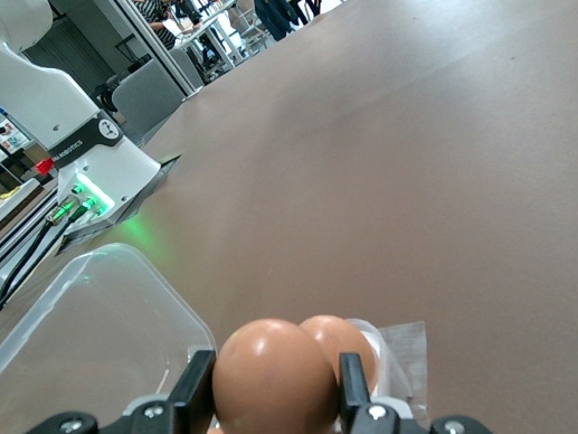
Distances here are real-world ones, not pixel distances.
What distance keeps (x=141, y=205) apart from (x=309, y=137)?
0.341m

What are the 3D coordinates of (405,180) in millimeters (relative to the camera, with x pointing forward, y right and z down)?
(355, 96, -30)

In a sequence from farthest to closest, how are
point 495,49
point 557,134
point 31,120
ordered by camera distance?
point 31,120
point 495,49
point 557,134

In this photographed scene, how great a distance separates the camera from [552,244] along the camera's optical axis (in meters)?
0.229

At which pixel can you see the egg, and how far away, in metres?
(276,394), 0.134 metres

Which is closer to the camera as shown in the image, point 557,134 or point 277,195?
point 557,134

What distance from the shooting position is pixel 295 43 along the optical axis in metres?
1.065

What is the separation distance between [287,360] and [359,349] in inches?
2.44

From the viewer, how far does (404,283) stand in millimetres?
270

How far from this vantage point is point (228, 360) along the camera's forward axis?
0.469 ft

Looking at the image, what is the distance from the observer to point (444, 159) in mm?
345

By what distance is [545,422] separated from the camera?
16.9cm

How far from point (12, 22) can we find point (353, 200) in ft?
2.083

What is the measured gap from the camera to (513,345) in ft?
0.656

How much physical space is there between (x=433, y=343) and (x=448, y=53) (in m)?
0.399

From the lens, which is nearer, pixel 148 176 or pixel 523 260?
pixel 523 260

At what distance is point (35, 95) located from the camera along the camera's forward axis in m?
0.671

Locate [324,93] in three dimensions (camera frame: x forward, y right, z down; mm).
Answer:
(644, 54, -184)
